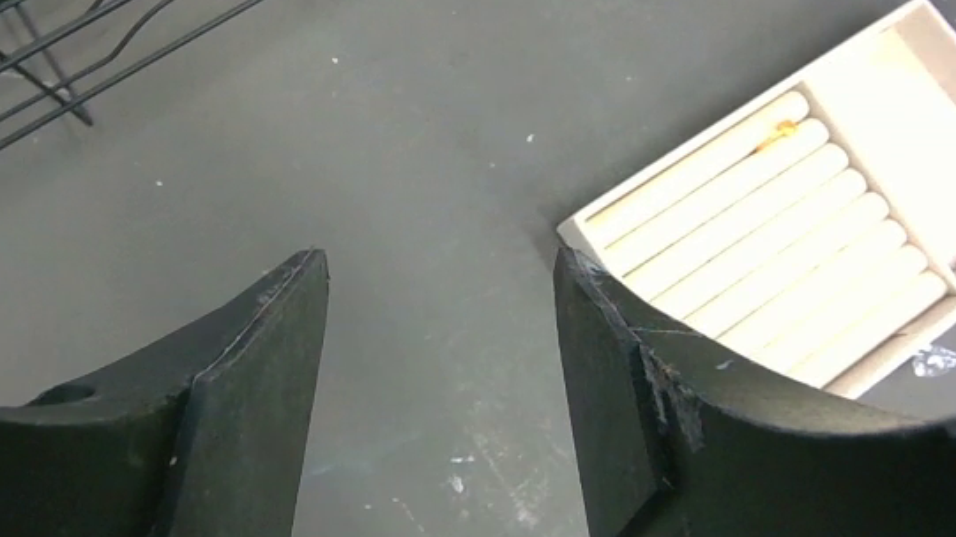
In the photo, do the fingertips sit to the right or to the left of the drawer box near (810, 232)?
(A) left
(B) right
(A)
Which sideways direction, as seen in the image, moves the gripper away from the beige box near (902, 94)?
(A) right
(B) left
(B)
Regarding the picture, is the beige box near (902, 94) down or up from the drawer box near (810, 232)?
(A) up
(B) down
(A)
